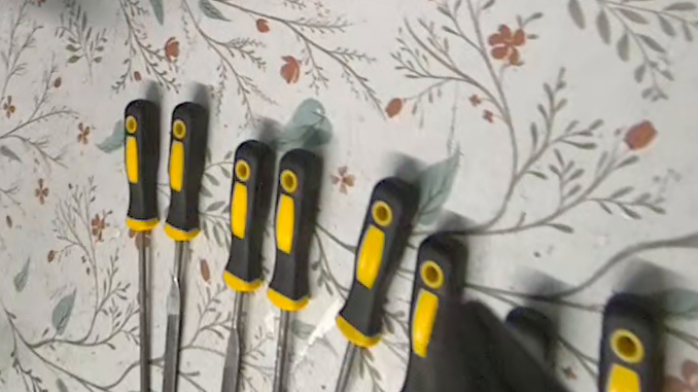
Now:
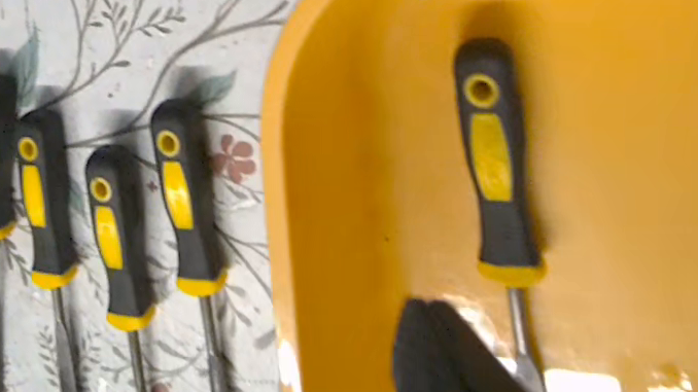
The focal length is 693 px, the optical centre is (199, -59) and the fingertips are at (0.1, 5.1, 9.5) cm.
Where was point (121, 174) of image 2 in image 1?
[546, 348]
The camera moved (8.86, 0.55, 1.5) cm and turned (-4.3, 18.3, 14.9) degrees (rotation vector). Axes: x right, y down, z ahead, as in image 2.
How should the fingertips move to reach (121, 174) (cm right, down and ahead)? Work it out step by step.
Same point in image 1: (546, 348)
Lens distortion: small
Corrected for the turn = (546, 348) rotated by (4.3, -18.3, -14.9) degrees = (366, 180)
Disparity in x = 366 − 121 = 245 px
Pixels from centre = 366 − 199 = 167 px
Depth = (focal length × move right − pixels from centre × move ahead) / disparity = (693 × 8.86 − 167 × 1.5) / 245 = (6139.98 − 250.5) / 245 = 5889.48 / 245 = 24.0 cm
Right of the camera ≈ -2.7 cm
Down from the camera ≈ 7.5 cm
From the fingertips = (right, down, depth) − fingertips = (-2.7, 7.5, 24.0) − (0.1, 5.1, 9.5) = (-2.8, 2.4, 14.5) cm
Would closing now pinch that exact spot? no
